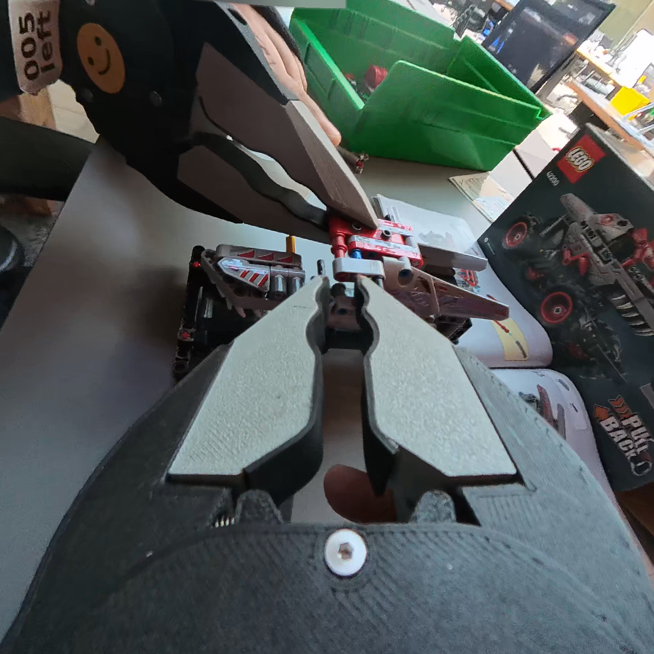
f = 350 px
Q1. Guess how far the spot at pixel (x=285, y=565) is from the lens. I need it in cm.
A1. 5.0

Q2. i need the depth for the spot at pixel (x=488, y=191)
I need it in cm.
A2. 47.5

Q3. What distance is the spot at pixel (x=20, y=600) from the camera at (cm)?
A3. 13.1

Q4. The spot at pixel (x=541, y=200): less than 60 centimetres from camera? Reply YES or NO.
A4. YES.

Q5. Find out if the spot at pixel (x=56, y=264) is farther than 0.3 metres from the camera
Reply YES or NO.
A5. NO.

